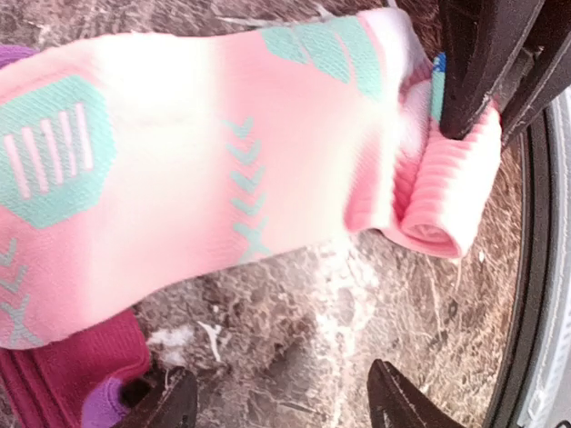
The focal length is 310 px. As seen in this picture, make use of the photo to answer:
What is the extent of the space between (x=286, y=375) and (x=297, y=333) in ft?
0.065

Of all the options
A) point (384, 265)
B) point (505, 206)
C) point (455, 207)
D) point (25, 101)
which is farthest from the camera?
point (505, 206)

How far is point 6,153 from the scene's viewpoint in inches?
2.54

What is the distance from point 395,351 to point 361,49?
13.0 centimetres

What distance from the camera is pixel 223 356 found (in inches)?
4.30

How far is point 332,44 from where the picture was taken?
0.100 meters

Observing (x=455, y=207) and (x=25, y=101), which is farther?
(x=455, y=207)

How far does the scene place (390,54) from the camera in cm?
10.8

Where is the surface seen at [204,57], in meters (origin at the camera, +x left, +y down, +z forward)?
(0.027, -0.052, 0.093)

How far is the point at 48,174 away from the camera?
0.072 m

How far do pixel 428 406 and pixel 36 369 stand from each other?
0.132 metres

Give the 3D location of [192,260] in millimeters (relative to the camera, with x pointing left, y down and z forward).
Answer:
(31, 15, 99)

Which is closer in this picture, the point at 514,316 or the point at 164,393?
the point at 164,393

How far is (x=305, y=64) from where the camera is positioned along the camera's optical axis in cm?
9.9

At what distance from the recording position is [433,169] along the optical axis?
10.3cm

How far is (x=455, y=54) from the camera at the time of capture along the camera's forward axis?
0.106m

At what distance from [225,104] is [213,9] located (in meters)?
0.049

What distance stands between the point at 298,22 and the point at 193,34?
0.146 feet

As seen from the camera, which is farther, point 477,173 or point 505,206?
point 505,206

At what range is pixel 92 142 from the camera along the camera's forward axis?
0.253ft

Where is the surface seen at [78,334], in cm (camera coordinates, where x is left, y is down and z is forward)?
(7.3, 4.3, 8.8)

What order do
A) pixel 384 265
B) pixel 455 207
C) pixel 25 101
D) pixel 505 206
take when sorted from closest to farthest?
pixel 25 101 < pixel 455 207 < pixel 384 265 < pixel 505 206

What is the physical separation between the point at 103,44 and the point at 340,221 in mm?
102
